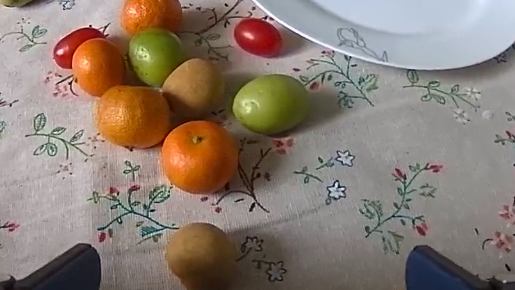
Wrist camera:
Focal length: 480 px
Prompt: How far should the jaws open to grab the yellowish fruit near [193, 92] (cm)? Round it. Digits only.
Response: 3

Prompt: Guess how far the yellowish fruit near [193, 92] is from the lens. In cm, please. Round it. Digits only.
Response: 22

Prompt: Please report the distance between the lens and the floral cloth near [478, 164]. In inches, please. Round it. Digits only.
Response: 9

